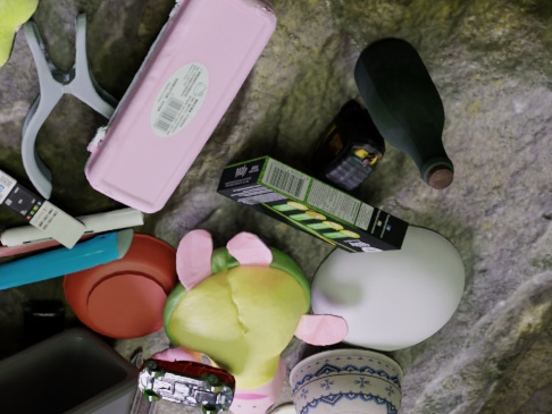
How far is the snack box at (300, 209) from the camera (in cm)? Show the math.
Opposite edges: (225, 167), (401, 247)
Physical span ≈ 16.9 cm
Span in the image = √((401 - 225)² + (247 - 167)²) = 193 px
Focal length ≈ 1040 px
Distance from the camera = focal length · physical span / span in the image = 1040 · 16.9 / 193 = 91.1 cm
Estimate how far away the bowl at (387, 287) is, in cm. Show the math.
Opposite edges: (310, 287), (465, 287)
Physical span ≈ 14.9 cm
Span in the image = 465 - 310 = 155 px
Distance from the camera = focal length · physical span / span in the image = 1040 · 14.9 / 155 = 100.0 cm
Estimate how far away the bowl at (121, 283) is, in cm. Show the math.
Opposite edges: (63, 283), (176, 283)
Physical span ≈ 10.8 cm
Span in the image = 176 - 63 = 113 px
Distance from the camera = focal length · physical span / span in the image = 1040 · 10.8 / 113 = 99.4 cm
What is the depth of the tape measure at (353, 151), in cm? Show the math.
Opposite edges: (366, 110), (319, 178)
Physical span ≈ 7.0 cm
Span in the image = √((366 - 319)² + (178 - 110)²) = 83 px
Distance from the camera = focal length · physical span / span in the image = 1040 · 7.0 / 83 = 87.7 cm
